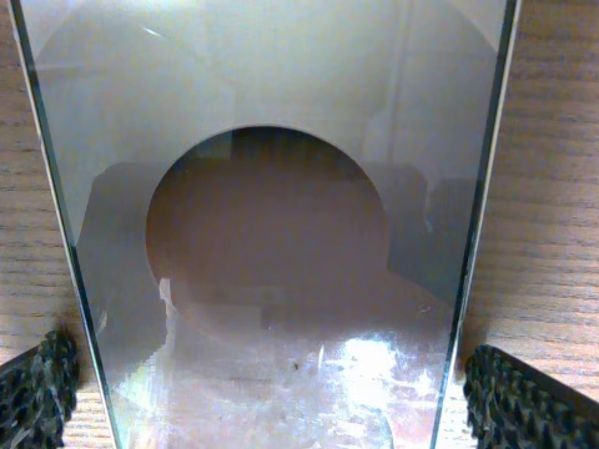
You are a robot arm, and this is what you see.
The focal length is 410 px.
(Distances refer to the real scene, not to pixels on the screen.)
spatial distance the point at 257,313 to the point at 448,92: 6 centimetres
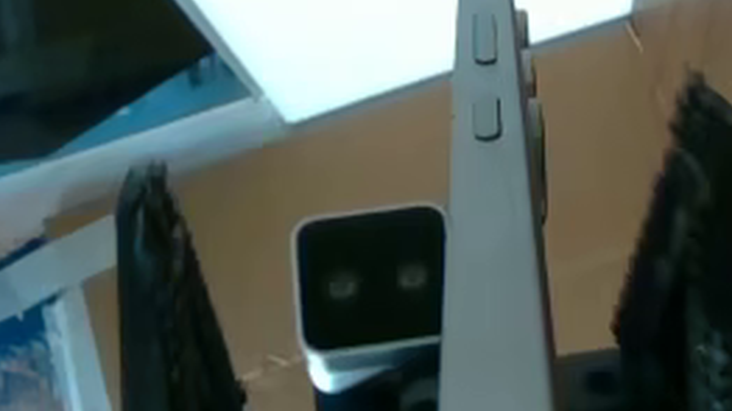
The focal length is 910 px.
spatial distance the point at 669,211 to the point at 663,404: 5 centimetres
